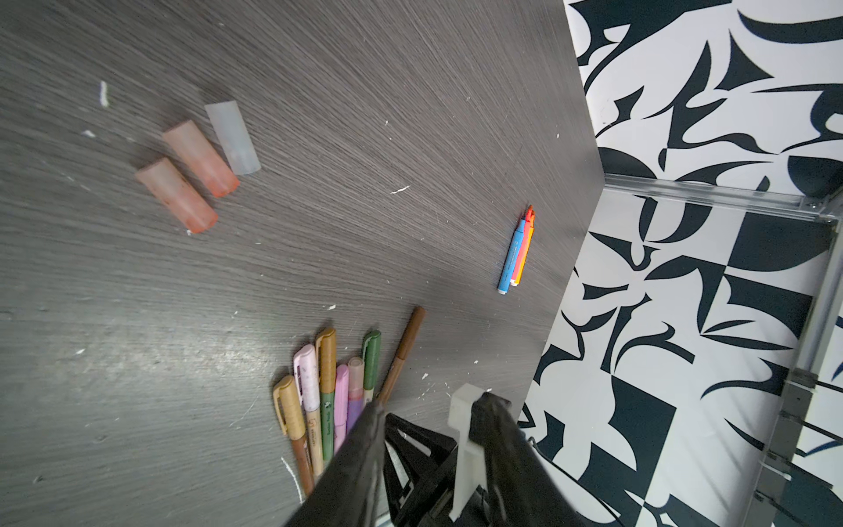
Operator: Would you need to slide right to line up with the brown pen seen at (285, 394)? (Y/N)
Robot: N.
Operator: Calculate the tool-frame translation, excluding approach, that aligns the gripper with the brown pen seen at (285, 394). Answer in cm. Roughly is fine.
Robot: It's 11 centimeters left and 11 centimeters down in the gripper's frame.
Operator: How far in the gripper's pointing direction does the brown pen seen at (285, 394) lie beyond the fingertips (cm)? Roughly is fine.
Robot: 10 centimeters along the approach axis.
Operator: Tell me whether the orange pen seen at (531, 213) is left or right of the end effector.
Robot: Right.
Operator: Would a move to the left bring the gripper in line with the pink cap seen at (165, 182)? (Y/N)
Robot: Y.
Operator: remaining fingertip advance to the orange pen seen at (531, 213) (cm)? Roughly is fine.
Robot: 41 centimeters more.
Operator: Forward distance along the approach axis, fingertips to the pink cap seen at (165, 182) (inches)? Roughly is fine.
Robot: It's 3 inches.
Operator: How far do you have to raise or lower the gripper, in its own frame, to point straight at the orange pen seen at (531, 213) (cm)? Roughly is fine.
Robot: It's 8 centimeters down.
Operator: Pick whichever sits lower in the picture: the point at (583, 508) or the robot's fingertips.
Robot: The point at (583, 508) is lower in the picture.
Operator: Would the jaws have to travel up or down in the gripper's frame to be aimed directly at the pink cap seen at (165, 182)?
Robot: In the gripper's own frame, pointing straight at the pink cap seen at (165, 182) requires the gripper to move up.
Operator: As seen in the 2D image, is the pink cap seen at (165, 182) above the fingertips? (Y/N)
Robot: Y.
